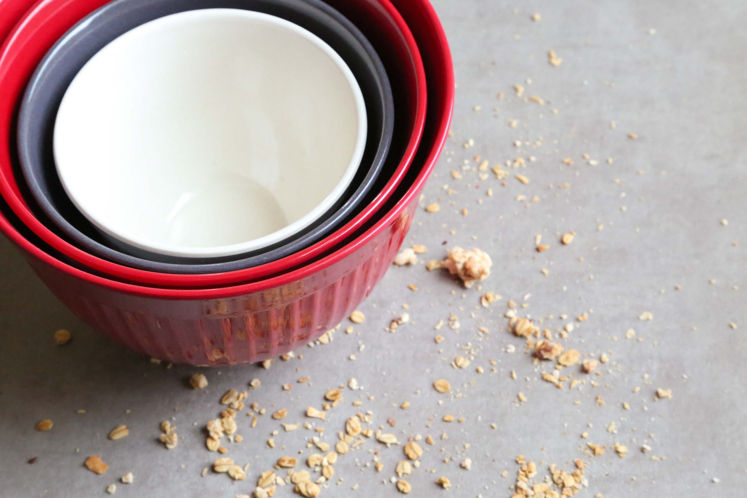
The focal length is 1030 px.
depth at the white ceramic bowl located at (211, 132): 50 cm.
the white bowl rim located at (287, 227) depth estimate: 40 cm.
camera range gap the spot at (144, 221) over the spot at (352, 233): 10 cm.
camera-to-spot at (125, 111) distance: 47 cm.
the spot at (663, 400) observed depth: 51 cm.
line length the white bowl rim located at (287, 227) to the white ceramic bowl located at (211, 132): 13 cm.
